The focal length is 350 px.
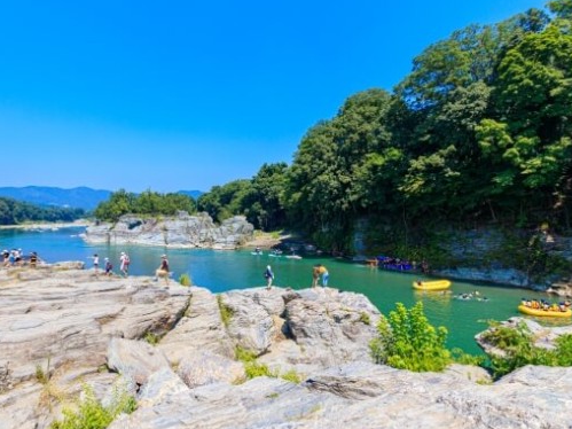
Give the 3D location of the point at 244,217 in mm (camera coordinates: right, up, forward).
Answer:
(-8779, -583, 72739)

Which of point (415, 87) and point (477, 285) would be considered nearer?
point (477, 285)

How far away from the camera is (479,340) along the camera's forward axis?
1076 cm

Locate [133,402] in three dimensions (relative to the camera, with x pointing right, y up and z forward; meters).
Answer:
(-3.31, -4.06, 7.38)

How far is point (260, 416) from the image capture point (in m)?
5.74

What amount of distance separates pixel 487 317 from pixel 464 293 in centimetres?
620

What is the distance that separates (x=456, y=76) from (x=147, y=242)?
59.8 m

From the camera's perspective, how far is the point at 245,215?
78.7 m

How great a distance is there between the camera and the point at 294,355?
14490mm

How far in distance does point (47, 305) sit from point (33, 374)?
4.53m

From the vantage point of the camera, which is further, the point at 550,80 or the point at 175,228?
the point at 175,228

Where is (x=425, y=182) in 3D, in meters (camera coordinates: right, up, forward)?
(13.71, 3.12, 35.13)

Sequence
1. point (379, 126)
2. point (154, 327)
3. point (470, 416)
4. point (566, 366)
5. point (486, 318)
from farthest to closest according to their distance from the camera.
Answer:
point (379, 126)
point (486, 318)
point (154, 327)
point (566, 366)
point (470, 416)

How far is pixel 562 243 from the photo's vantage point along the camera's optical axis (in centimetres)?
2828

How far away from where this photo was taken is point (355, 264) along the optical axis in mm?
40868

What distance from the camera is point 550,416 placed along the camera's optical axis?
4827 millimetres

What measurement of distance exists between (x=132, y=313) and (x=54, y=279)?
6.36m

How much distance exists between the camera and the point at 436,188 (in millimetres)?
34780

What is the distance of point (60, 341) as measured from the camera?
9.49m

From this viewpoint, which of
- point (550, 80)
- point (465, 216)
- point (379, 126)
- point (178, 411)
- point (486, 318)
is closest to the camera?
point (178, 411)

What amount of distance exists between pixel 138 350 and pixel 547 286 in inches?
1176

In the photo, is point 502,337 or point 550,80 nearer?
point 502,337

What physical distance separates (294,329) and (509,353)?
349 inches
